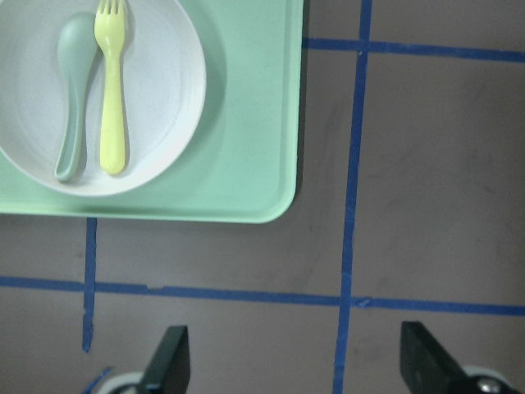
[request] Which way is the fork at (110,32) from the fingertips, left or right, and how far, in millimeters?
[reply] left: 148 mm
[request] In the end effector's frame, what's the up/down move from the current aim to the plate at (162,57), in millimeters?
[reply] up: 164 mm
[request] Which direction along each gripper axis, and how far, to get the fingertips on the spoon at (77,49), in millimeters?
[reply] left: 175 mm, up: 168 mm and forward: 185 mm
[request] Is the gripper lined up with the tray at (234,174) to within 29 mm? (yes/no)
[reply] no
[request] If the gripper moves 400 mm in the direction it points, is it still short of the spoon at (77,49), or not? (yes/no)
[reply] no
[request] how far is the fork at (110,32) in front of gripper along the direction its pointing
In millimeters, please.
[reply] 189 mm
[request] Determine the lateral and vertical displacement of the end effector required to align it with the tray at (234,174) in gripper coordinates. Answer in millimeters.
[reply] left: 42 mm and up: 59 mm
